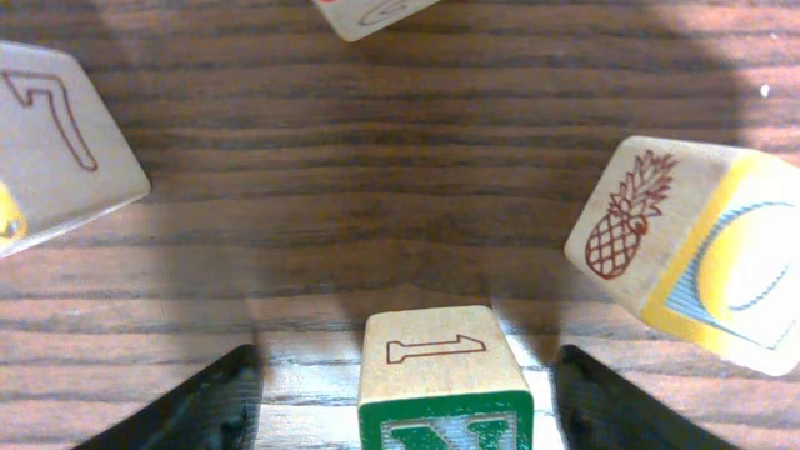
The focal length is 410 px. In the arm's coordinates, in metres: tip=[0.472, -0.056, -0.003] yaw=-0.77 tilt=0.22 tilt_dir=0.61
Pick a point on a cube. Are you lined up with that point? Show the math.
Cube: at (684, 239)
Where the gripper would land: (398, 359)
Gap right in the picture ~ 0.042 m
Gap up in the picture ~ 0.039 m
Picture right, in the arm's axes = (cos(yaw), sin(yaw)) = (cos(-0.77), sin(-0.77)) = (0.718, -0.696)
Picture up, in the arm's axes = (-sin(yaw), cos(yaw)) = (0.696, 0.718)
Move = gap right * picture right + gap up * picture up = 0.042 * (0.718, -0.696) + 0.039 * (0.696, 0.718) = (0.057, -0.001) m
Goal = tip + move = (0.472, -0.056) + (0.057, -0.001) = (0.529, -0.057) m
Length of the move = sqrt(0.057**2 + (-0.001)**2) = 0.057 m
Lined up (within 0.02 m)? 0.057 >= 0.02, so no
